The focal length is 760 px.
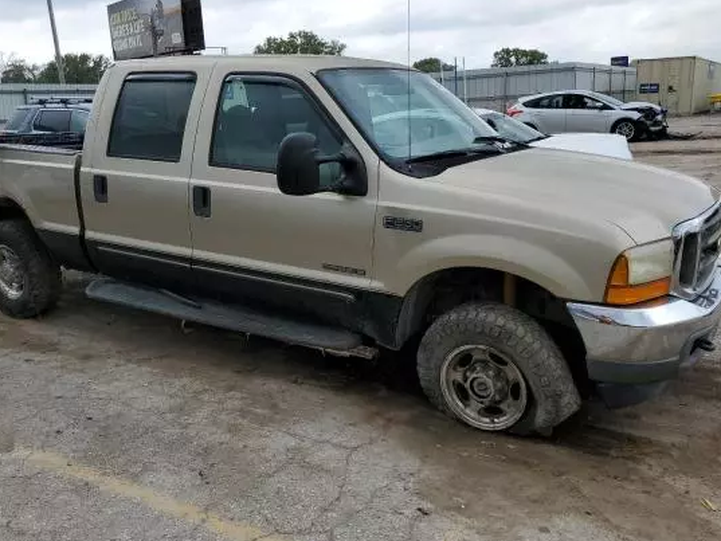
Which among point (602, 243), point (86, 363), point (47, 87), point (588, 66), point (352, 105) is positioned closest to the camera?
point (602, 243)

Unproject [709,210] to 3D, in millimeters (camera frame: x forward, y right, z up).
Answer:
(3914, 1777, 308)

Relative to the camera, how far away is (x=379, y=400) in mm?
4462

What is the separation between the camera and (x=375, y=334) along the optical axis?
4.17 m

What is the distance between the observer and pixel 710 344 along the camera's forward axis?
147 inches

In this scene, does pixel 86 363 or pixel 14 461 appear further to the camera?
pixel 86 363

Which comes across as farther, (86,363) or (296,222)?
(86,363)

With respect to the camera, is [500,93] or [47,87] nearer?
[47,87]

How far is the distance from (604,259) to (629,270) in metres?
0.11

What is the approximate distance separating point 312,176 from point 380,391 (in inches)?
60.7

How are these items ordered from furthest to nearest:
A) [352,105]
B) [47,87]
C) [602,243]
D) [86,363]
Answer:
1. [47,87]
2. [86,363]
3. [352,105]
4. [602,243]

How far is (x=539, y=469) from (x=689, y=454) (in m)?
0.78

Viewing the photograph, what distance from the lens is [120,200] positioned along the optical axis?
4.92 metres

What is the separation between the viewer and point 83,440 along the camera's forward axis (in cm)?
398

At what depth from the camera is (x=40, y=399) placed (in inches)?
178

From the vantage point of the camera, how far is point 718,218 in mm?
4101

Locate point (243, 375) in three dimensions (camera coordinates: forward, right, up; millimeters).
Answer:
(4862, -753, -674)

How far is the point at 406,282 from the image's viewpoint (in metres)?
3.91

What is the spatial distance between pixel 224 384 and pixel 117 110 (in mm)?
1976

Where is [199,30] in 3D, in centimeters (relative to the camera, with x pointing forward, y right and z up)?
(1421, -306, 456)

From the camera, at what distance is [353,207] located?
3.98 m

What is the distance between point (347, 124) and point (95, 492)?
222 centimetres

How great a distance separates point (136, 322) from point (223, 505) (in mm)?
2952
